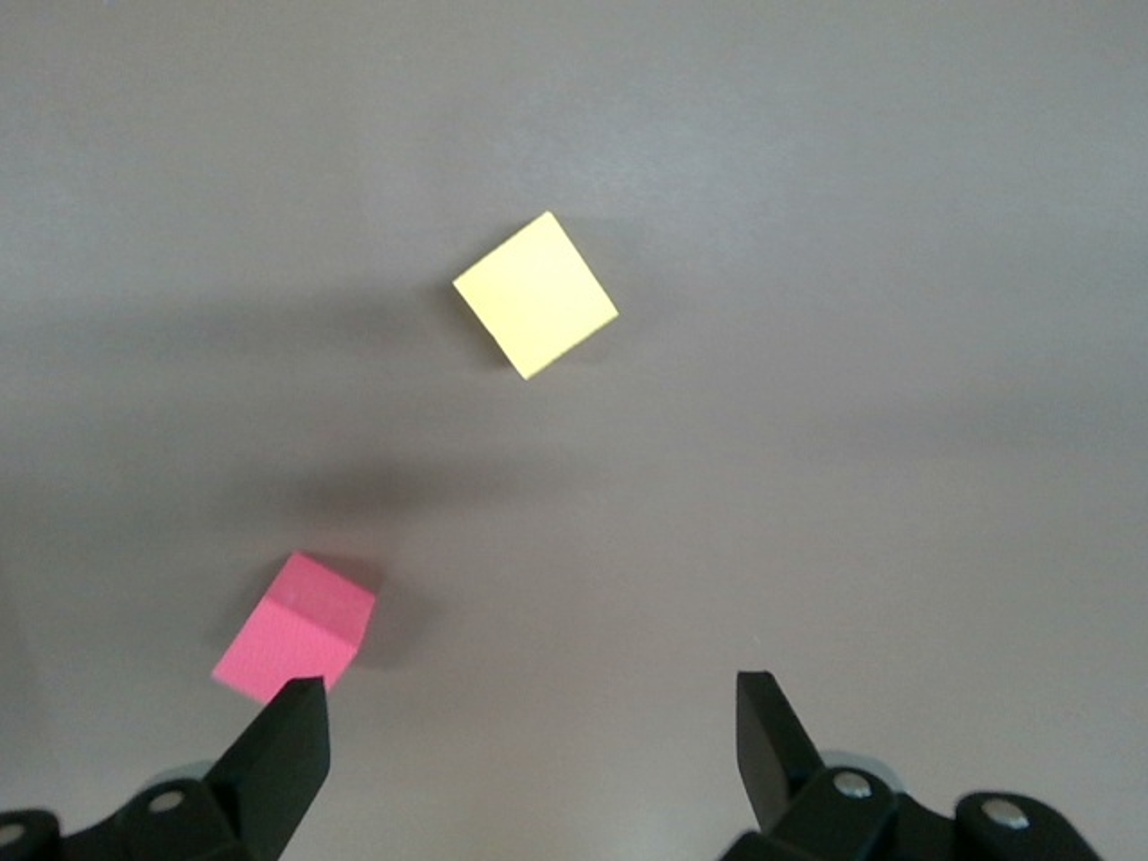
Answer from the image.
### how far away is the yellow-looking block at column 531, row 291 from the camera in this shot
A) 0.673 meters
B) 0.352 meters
B

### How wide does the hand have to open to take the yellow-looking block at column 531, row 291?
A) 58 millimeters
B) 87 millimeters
A

